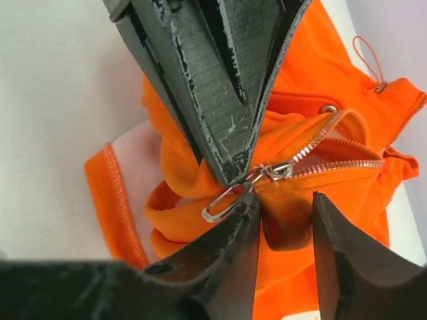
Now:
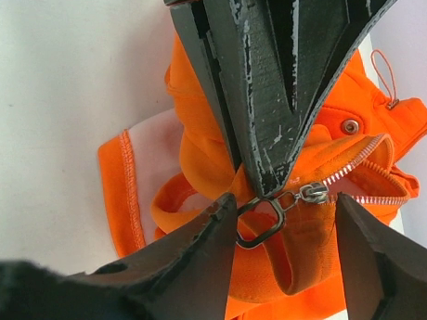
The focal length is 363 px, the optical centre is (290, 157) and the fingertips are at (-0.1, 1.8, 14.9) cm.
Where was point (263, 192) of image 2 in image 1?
[227, 181]
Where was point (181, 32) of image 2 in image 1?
[129, 44]
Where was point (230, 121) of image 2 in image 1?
[184, 118]
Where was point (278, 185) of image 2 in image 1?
[241, 172]
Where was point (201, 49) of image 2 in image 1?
[146, 56]
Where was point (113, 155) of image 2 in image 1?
[99, 168]
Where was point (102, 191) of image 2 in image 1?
[93, 204]
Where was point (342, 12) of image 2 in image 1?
[276, 2]
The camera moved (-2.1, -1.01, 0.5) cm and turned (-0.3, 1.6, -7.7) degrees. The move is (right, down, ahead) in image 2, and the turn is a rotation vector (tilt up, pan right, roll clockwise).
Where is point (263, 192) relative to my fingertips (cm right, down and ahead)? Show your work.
Match in image 1: (227, 181)
Lens distortion: small
Without the rotation = (227, 181) rotated by (0.3, -1.6, 7.7) degrees = (214, 170)
Parallax in x = 214 - 263 = -49 px
Pixels from centre = 214 - 290 = -76 px
Depth = (focal length * move right - pixels from centre * move ahead) / parallax = (363 * (-2.1) - (-76) * 0.5) / (-49) = (-762.3 - (-38)) / (-49) = -724.3 / (-49) = 14.8 cm
Right of the camera = (x - centre x) * depth / focal length = (263 - 290) * 14.8 / 363 = -1.1 cm
Down from the camera = (y - centre y) * depth / focal length = (192 - 157) * 14.8 / 363 = 1.4 cm
From the fingertips = (right, down, depth) - fingertips = (-1.1, 1.4, 14.8) - (-0.1, 1.8, 14.9) = (-1.0, -0.4, -0.1) cm
Between the fingers? yes
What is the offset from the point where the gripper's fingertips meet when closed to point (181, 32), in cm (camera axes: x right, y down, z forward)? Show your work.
Match in image 1: (129, 44)
Lens distortion: small
Without the rotation = (129, 44) rotated by (0.3, -1.6, 7.7) degrees = (134, 19)
Parallax in x = 134 - 181 = -47 px
Pixels from centre = 134 - 290 = -156 px
Depth = (focal length * move right - pixels from centre * move ahead) / parallax = (363 * (-2.1) - (-156) * 0.5) / (-47) = (-762.3 - (-78)) / (-47) = -684.3 / (-47) = 14.6 cm
Right of the camera = (x - centre x) * depth / focal length = (181 - 290) * 14.6 / 363 = -4.4 cm
Down from the camera = (y - centre y) * depth / focal length = (32 - 157) * 14.6 / 363 = -5.0 cm
From the fingertips = (right, down, depth) - fingertips = (-4.4, -5.0, 14.6) - (-0.1, 1.8, 14.9) = (-4.3, -6.8, -0.3) cm
Between the fingers? no
